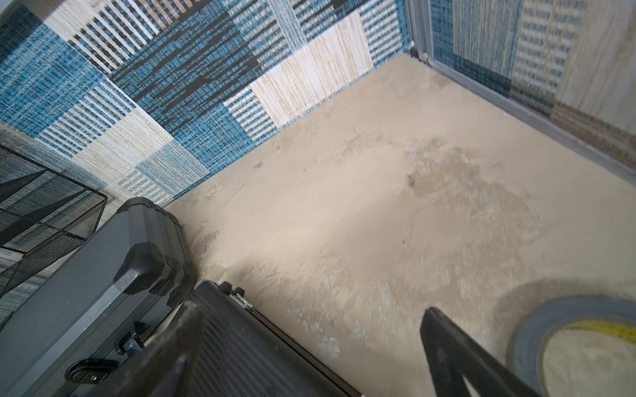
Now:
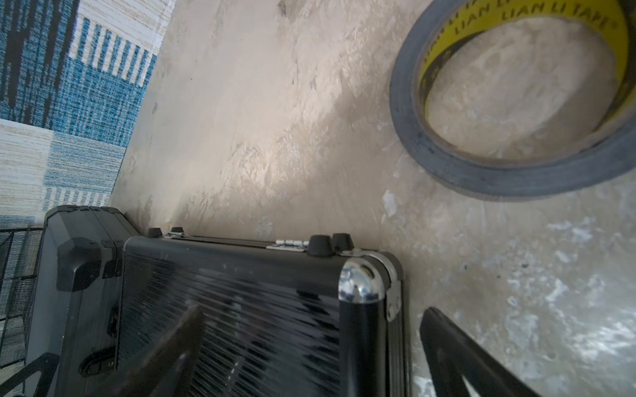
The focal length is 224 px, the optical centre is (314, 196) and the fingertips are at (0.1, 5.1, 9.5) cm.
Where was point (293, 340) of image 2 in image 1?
out of view
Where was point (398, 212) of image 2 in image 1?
out of view
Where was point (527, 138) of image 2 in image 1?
out of view
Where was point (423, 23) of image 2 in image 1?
[556, 308]
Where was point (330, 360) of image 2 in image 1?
out of view
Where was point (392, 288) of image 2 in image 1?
out of view
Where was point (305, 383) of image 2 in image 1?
out of view
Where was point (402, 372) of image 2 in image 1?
out of view
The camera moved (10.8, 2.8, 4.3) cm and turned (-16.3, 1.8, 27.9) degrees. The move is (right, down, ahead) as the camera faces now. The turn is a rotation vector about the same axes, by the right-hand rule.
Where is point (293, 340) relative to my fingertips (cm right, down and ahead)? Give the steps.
Match in image 1: out of view, so can't triangulate
Depth by eye ≈ 11.9 cm
Right of the camera ≈ -1.1 cm
Down from the camera ≈ 7.2 cm
Offset = (right, down, depth) - fingertips = (-1.1, 7.2, 11.9) - (0.1, 5.1, 9.5) = (-1.2, 2.1, 2.4) cm
Between the fingers? no
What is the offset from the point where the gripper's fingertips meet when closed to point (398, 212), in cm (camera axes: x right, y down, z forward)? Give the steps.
Match in image 1: out of view, so can't triangulate
Depth by eye ≈ 14.9 cm
Right of the camera = (x - centre x) * depth / focal length = (398 - 314) * 14.9 / 224 = 5.6 cm
Down from the camera = (y - centre y) * depth / focal length = (212 - 196) * 14.9 / 224 = 1.1 cm
Offset = (right, down, depth) - fingertips = (5.6, 1.1, 14.9) - (0.1, 5.1, 9.5) = (5.5, -4.0, 5.4) cm
Between the fingers? no
